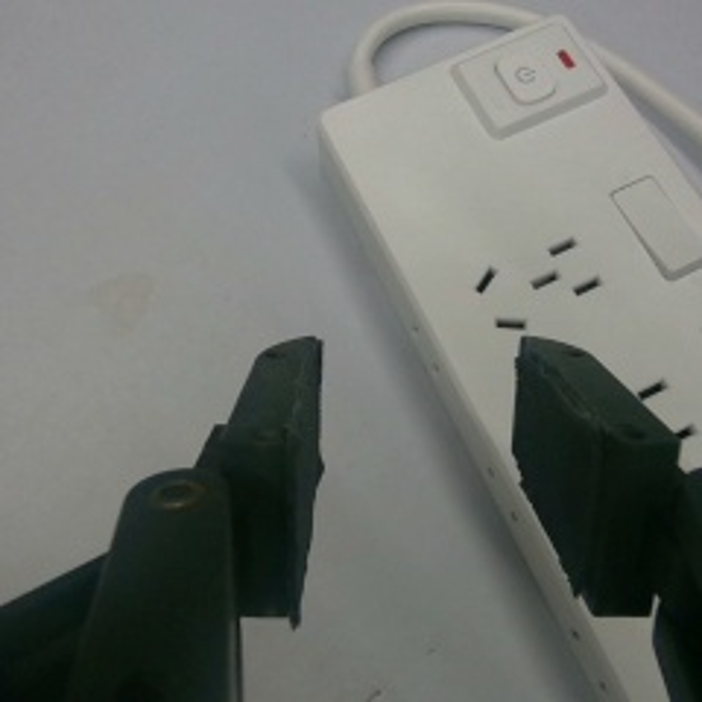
Q1. check: width of the square power button at column 527, row 80 < 1.8 centimetres?
A1. no

